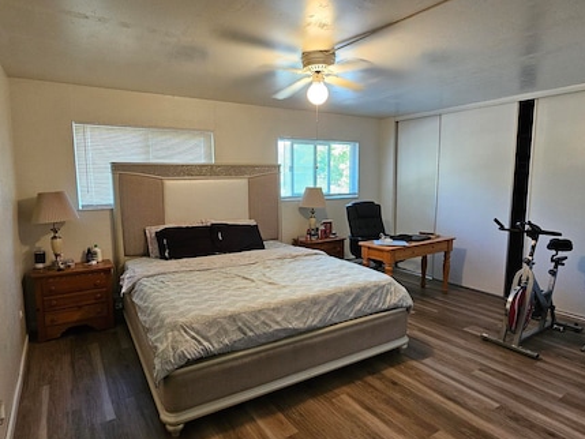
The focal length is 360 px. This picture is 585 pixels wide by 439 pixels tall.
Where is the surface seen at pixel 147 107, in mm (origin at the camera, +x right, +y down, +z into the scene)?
(-1579, -1229, 3870)

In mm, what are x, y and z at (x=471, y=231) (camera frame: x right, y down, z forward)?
(2328, 145, 4793)

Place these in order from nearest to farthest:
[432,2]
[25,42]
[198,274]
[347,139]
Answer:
[432,2], [25,42], [198,274], [347,139]

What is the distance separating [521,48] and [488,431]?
2.56 metres

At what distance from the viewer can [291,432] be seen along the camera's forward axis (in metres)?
2.17

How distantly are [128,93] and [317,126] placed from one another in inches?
100

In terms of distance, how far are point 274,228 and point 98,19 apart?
10.1ft

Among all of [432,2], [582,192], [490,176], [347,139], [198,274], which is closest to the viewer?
[432,2]

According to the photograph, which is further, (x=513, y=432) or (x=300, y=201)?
(x=300, y=201)

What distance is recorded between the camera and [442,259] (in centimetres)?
514

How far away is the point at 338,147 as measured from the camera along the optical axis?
18.3 feet

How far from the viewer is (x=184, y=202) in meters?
4.01

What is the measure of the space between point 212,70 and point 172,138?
129 centimetres

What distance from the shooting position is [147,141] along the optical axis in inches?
155

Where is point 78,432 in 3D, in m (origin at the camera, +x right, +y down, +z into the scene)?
(-1.26, 1.25, 2.12)

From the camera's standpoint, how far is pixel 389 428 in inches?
87.1

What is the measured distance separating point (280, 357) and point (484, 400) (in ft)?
4.62

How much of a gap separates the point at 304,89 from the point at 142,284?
2.44 metres

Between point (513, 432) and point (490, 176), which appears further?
point (490, 176)

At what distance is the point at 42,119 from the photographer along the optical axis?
335cm

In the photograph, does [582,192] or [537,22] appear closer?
[537,22]

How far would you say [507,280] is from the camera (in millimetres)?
4468

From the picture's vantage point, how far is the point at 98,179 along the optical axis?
12.2ft
